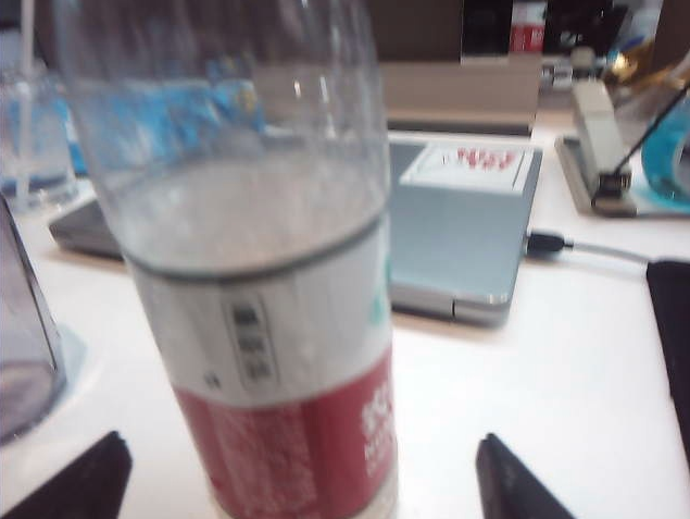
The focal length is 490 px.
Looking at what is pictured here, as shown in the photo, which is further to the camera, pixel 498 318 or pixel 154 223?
pixel 498 318

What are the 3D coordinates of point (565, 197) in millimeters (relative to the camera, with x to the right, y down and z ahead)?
(172, -48, 384)

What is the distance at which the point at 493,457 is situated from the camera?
0.094 m

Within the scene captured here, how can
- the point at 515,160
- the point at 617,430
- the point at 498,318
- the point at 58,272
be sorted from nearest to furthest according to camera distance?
the point at 617,430 → the point at 498,318 → the point at 58,272 → the point at 515,160

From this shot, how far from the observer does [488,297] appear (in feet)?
0.817

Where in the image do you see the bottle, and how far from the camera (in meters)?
(259, 261), 0.093 meters

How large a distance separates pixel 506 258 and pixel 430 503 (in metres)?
0.145

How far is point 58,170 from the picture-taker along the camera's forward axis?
1.421 ft

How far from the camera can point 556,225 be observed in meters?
0.346

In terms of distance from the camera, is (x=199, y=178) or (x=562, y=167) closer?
(x=199, y=178)

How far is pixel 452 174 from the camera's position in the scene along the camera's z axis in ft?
1.258

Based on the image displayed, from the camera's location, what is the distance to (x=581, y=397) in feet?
0.711

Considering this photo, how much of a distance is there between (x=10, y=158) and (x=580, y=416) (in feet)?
1.436

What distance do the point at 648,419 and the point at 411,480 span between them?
4.05 inches

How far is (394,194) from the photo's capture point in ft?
1.185

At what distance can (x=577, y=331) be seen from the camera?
0.253 metres

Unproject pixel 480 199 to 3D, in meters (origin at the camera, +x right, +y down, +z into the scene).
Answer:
(0.094, -0.042, 0.342)

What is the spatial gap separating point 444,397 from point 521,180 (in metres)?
0.207
